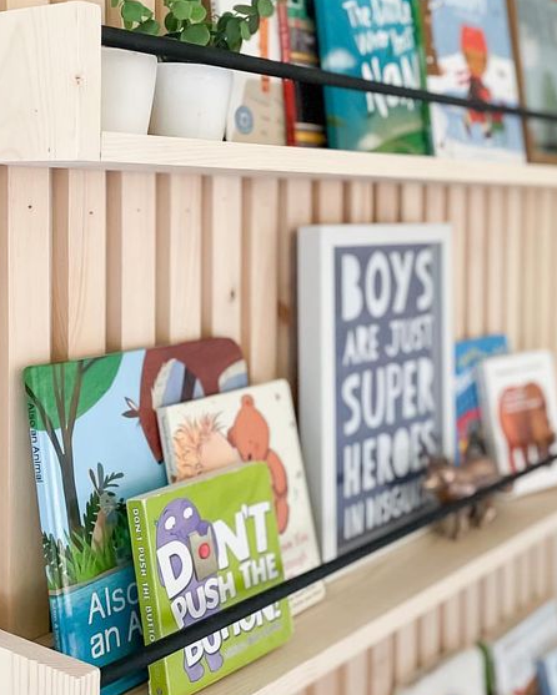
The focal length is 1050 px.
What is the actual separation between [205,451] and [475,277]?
67 centimetres

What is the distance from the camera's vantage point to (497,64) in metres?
1.37

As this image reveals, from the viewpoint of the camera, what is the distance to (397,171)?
100 centimetres

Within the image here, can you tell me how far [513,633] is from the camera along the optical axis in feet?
5.22

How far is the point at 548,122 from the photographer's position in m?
1.52

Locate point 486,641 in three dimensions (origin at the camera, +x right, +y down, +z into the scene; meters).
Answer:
(0.30, 0.43, 1.55)

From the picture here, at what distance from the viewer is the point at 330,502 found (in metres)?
1.13

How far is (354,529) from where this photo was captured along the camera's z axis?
1.17 m

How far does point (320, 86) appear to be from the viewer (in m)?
1.09

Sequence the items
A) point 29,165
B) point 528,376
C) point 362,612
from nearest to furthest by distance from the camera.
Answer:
point 29,165 → point 362,612 → point 528,376

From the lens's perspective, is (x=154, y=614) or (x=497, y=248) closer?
(x=154, y=614)

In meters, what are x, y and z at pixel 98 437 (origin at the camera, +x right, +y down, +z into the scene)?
(-0.15, 0.07, 0.87)

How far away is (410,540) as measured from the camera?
1286 mm

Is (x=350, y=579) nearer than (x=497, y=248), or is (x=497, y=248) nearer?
(x=350, y=579)

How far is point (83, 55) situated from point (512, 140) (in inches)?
32.9

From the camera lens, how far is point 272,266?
1107 mm

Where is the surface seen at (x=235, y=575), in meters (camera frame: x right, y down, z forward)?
(-0.04, 0.20, 0.93)

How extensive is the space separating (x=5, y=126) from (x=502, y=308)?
101 centimetres

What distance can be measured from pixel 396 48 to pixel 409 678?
32.1 inches

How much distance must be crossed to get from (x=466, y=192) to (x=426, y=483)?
1.44 ft

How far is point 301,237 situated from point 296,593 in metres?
0.36

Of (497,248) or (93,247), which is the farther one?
(497,248)

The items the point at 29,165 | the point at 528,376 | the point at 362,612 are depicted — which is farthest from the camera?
the point at 528,376
